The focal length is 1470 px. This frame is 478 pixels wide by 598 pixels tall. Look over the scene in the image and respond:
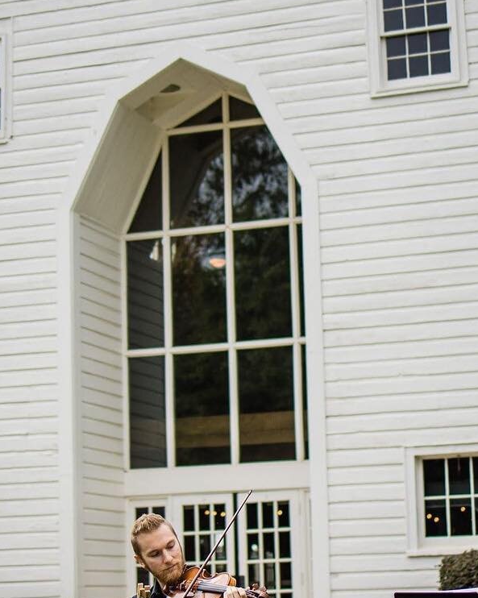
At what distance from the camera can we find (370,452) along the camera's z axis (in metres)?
14.4

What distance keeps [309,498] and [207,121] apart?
4554 mm

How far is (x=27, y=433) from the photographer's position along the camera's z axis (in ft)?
51.3

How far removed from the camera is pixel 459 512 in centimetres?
1425

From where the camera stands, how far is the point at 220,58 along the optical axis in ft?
50.8

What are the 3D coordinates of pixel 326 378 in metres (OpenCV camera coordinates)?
(0.88, 0.79, 14.65)

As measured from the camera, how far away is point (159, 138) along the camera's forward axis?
17.0 metres

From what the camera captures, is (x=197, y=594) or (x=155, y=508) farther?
(x=155, y=508)

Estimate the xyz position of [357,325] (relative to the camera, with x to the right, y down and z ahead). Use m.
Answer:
(1.19, 0.27, 14.66)

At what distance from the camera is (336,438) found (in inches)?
573

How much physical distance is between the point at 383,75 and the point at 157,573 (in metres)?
9.49

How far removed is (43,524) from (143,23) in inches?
214

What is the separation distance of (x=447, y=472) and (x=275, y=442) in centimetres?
228

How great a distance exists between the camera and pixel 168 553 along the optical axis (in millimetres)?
6302

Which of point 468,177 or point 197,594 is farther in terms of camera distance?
point 468,177

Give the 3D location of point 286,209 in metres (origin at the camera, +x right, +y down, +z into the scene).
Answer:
(0.53, -0.99, 16.35)

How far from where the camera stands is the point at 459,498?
1427 centimetres

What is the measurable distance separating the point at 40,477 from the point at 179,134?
14.1 feet

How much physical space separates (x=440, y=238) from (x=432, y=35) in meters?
2.14

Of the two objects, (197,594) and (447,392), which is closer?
(197,594)

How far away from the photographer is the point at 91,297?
1612 centimetres
